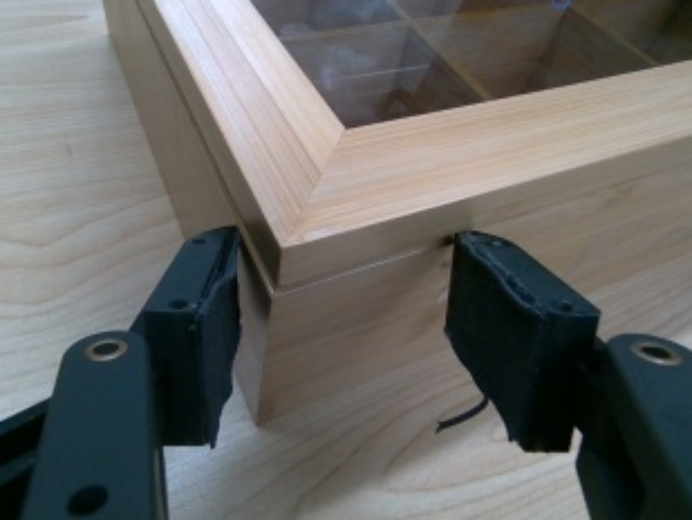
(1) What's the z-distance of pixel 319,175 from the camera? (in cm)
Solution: ~8.5 cm
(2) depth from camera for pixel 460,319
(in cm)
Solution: ~9.1 cm
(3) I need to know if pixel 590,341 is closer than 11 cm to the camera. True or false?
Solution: True
